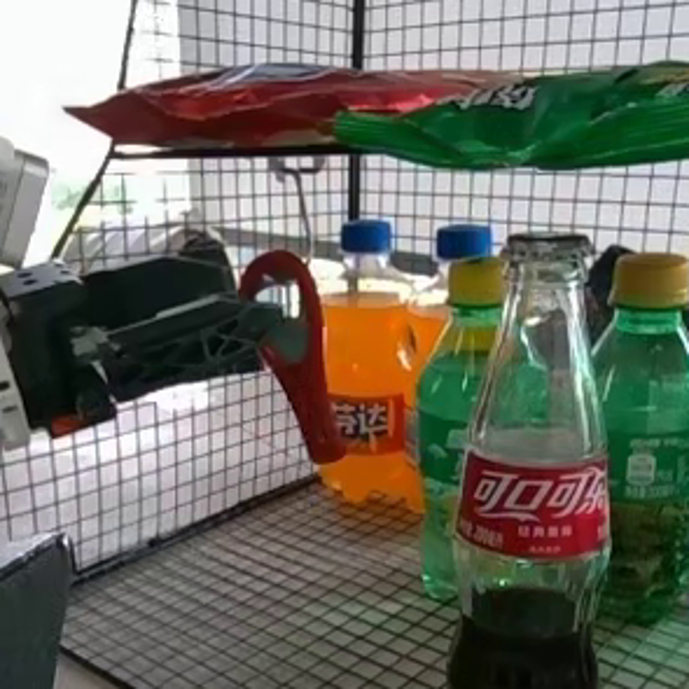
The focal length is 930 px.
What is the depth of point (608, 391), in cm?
38.0
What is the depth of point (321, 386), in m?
0.390
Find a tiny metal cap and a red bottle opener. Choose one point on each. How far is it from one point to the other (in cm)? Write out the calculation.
Tiny metal cap: at (648, 279), depth ≈ 36.3 cm
Red bottle opener: at (295, 342), depth ≈ 37.5 cm
Gap across the image ≈ 14.2 cm
Depth gap = 37.5 - 36.3 = 1.2 cm
Distance = √(gap across the image² + depth gap²) = √(14.2² + 1.2²) = 14.3 cm
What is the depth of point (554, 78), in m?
0.264
